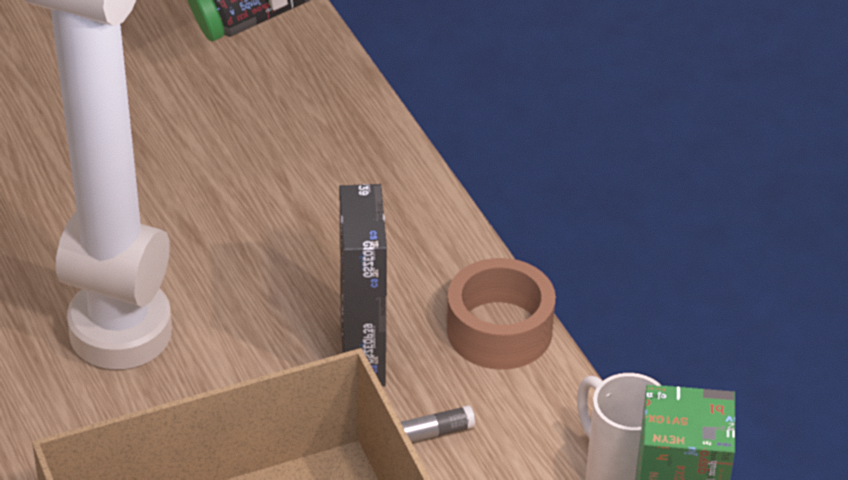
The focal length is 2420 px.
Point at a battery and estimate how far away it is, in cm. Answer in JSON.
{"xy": [439, 423], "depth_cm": 221.4}
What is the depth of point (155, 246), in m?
2.223
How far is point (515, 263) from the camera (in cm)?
232.4
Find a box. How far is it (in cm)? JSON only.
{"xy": [363, 273], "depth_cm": 216.4}
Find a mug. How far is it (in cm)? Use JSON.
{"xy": [613, 424], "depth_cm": 209.1}
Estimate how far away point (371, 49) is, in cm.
375.7
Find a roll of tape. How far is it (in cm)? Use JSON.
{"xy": [498, 338], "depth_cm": 226.0}
